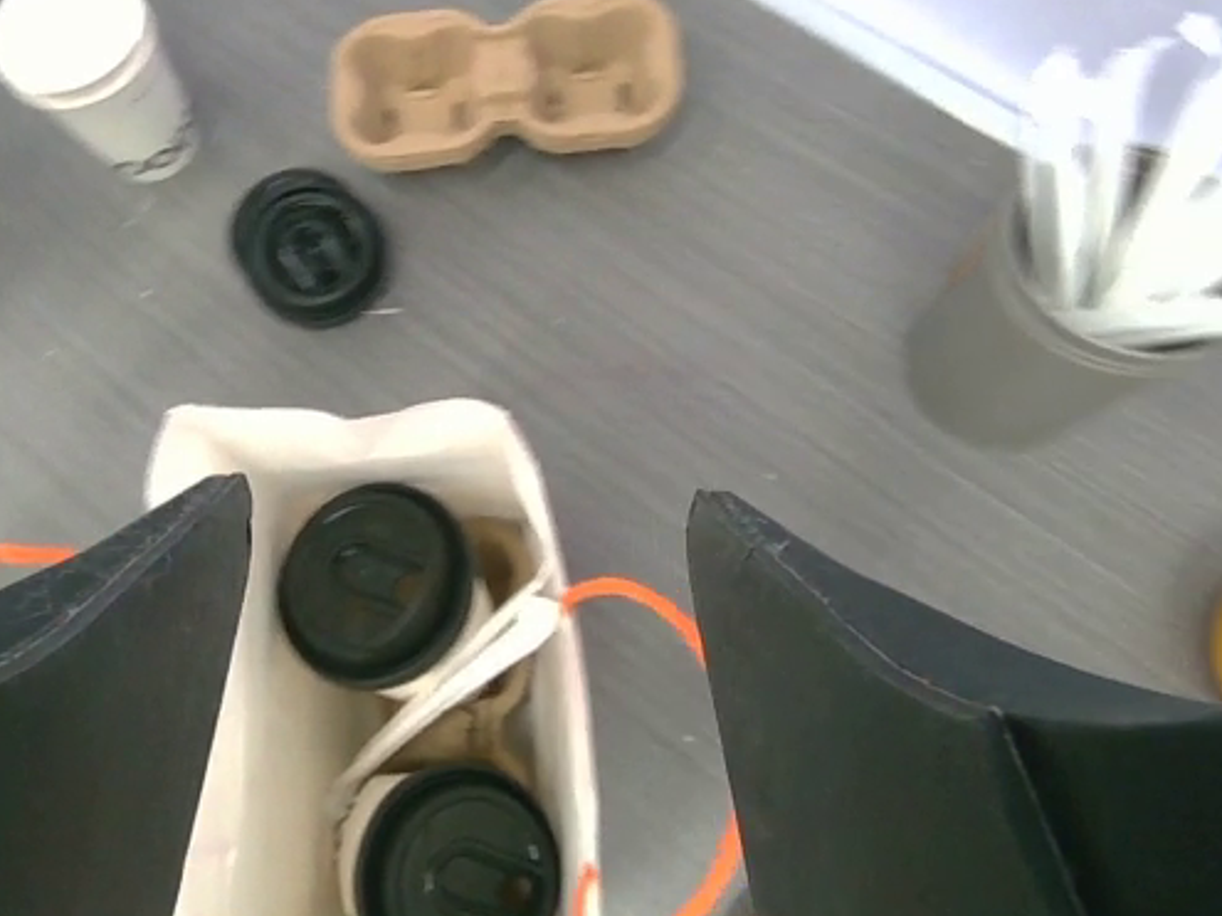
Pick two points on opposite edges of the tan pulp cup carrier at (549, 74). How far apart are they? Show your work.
Real span: about 21.7 cm
Edge pixels: (332, 99), (683, 60)
Apparent span = sqrt((683 - 332)^2 + (99 - 60)^2) = 353 px
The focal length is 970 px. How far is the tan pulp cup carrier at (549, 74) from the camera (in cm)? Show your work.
Distance = focal length * real span / apparent span = 970 * 21.7 / 353 = 59.6 cm
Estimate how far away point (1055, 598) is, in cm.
52.2
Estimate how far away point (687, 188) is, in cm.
61.9
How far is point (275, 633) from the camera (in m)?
0.404
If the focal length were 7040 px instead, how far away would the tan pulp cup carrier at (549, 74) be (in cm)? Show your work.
Distance = focal length * real span / apparent span = 7040 * 21.7 / 353 = 432.8 cm
